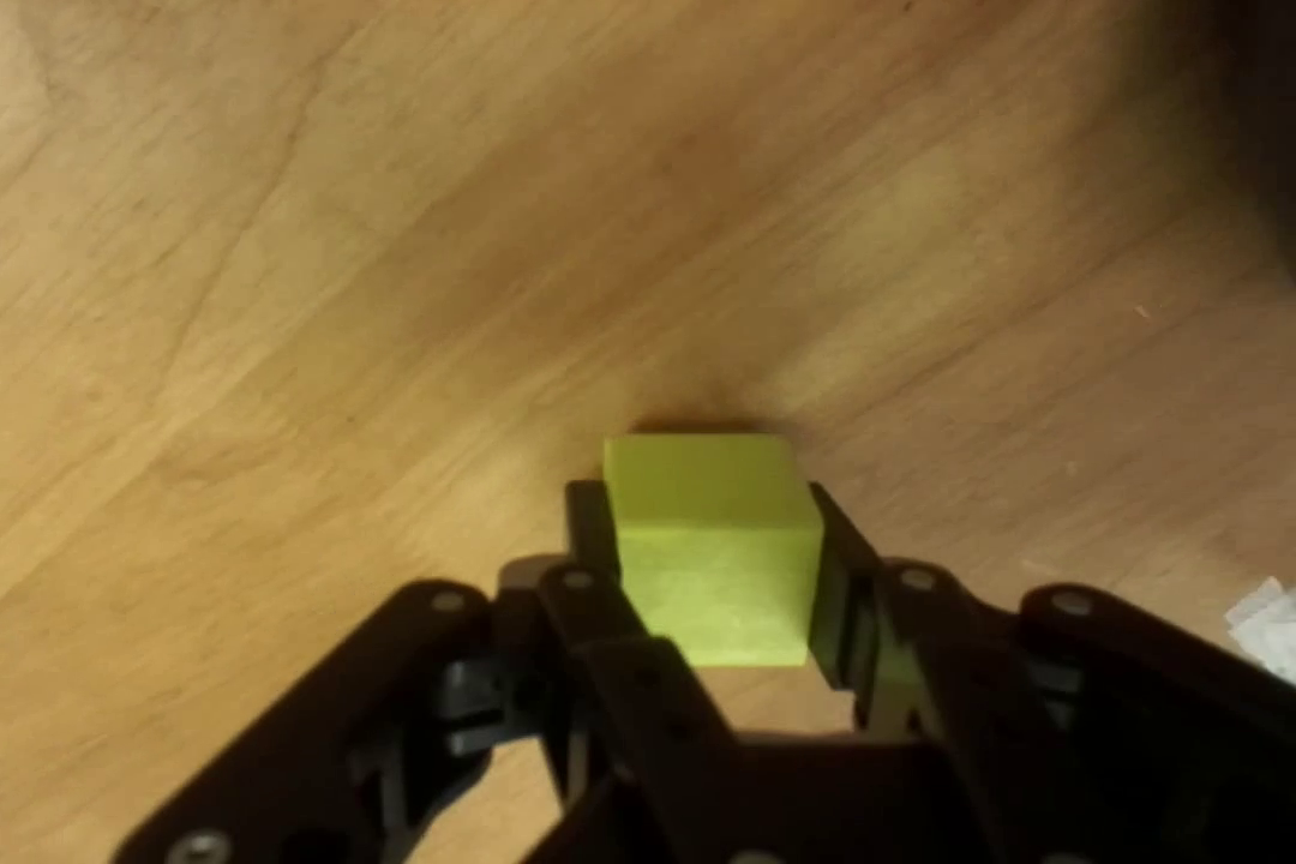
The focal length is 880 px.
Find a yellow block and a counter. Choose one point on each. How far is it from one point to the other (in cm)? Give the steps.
Yellow block: at (713, 605), depth ≈ 15.0 cm
Counter: at (120, 300), depth ≈ 16.7 cm
Difference across the image ≈ 12.2 cm
Depth difference = 16.7 − 15.0 = 1.7 cm
Distance = √(difference across the image² + depth difference²) = √(12.2² + 1.7²) = 12.3 cm
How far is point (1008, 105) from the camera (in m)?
0.15
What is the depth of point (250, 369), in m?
0.17
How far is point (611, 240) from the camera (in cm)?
16.2
